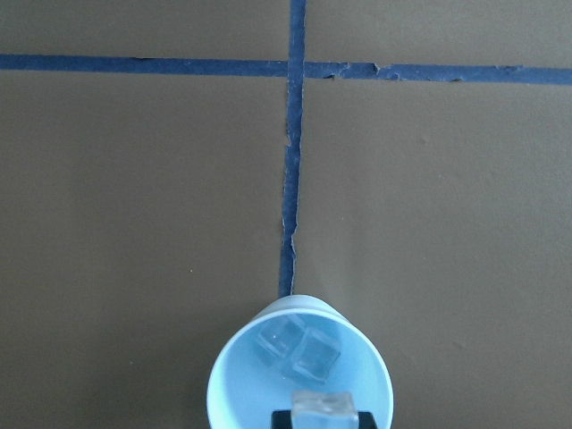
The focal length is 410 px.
Is distance camera to the spot at pixel (54, 402) smaller than 8 inches?
(A) No (B) Yes
Answer: (A)
What's the depth to the spot at pixel (495, 145)?
(A) 6.1 inches (B) 9.8 inches
Answer: (B)
Please give distance of the spot at pixel (245, 129) from the spot at pixel (407, 98).
(A) 8.0 inches (B) 3.9 inches (C) 5.6 inches (D) 11.4 inches
Answer: (B)
What distance separates the spot at pixel (495, 145) from the spot at pixel (355, 231)?
(A) 1.5 inches (B) 6.2 inches (C) 3.9 inches (D) 2.4 inches
Answer: (C)
How far apart are the spot at pixel (190, 382) and the spot at pixel (404, 121) in real space, point to point?
(A) 15.6 inches (B) 29.8 inches (C) 8.1 inches
Answer: (C)
Estimate the camera's range to the spot at pixel (404, 121).
(A) 9.8 inches (B) 4.6 inches
Answer: (A)
camera to the spot at pixel (407, 98) distance pls
(A) 65.0 inches (B) 18.5 inches (C) 34.6 inches (D) 9.8 inches
Answer: (D)
What's the range from the camera to the spot at pixel (355, 231)?
(A) 6.3 inches (B) 2.6 inches (C) 4.0 inches (D) 9.9 inches
Answer: (D)
